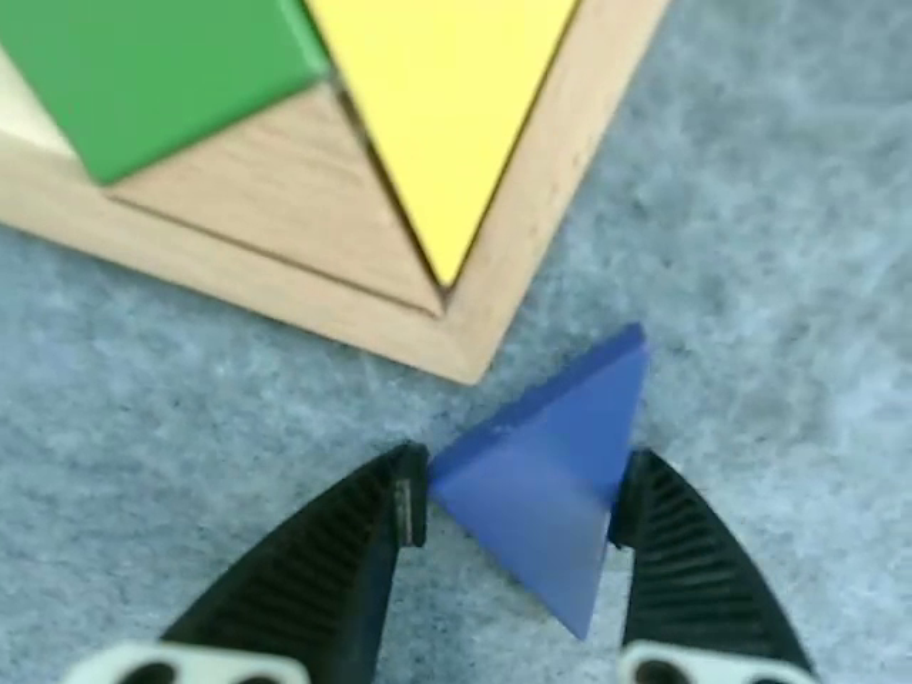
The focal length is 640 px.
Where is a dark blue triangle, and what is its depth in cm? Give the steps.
Position in the image: (549, 472)
Endpoints: (451, 444), (621, 484)
Apparent size = √((621 − 451)² + (484 − 444)²) = 175 px
Real size ≈ 3.0 cm
Distance from the camera = focal length × real size ÷ apparent size = 640 × 3.0 ÷ 175 = 11.0 cm
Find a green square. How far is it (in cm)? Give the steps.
Position in the image: (158, 64)
Endpoints: (34, 91), (297, 91)
Apparent size = 297 − 34 = 263 px
Real size ≈ 3.3 cm
Distance from the camera = focal length × real size ÷ apparent size = 640 × 3.3 ÷ 263 = 8.0 cm
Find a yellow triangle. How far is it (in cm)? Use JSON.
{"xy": [443, 100], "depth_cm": 8.0}
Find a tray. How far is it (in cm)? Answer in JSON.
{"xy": [530, 272], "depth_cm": 9.3}
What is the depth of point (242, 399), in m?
0.11
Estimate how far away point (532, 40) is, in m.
0.08
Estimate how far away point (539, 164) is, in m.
0.09
